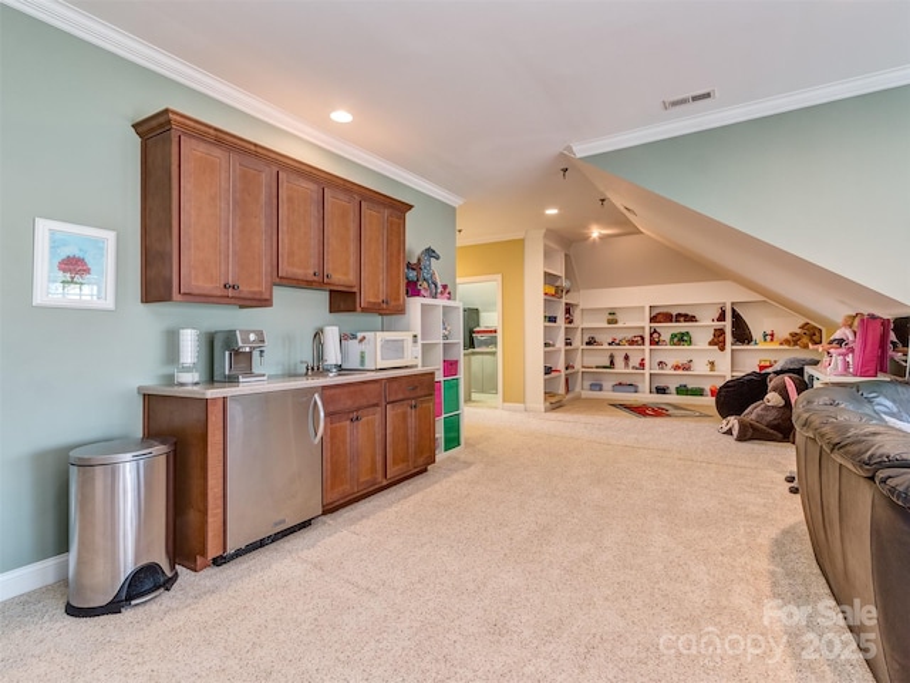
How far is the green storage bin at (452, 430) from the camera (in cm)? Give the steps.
Edges: (452, 414), (452, 449)
Physical span: about 34.8 cm
Apparent span = 449 - 414 = 35 px
Focal length: about 460 px
Distance = focal length * physical span / apparent span = 460 * 34.8 / 35 = 457.4 cm
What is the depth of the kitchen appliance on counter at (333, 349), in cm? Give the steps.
Edges: (331, 325), (332, 372)
Physical span: about 35.0 cm
Apparent span = sqrt((332 - 331)^2 + (372 - 325)^2) = 47 px
Distance = focal length * physical span / apparent span = 460 * 35.0 / 47 = 342.6 cm
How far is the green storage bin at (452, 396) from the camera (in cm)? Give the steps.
Edges: (451, 378), (451, 413)
Physical span: about 34.6 cm
Apparent span = 413 - 378 = 35 px
Distance = focal length * physical span / apparent span = 460 * 34.6 / 35 = 454.7 cm
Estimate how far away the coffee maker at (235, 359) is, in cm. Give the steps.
Edges: (211, 355), (265, 355)
Physical span: about 31.1 cm
Apparent span = 265 - 211 = 54 px
Distance = focal length * physical span / apparent span = 460 * 31.1 / 54 = 264.9 cm
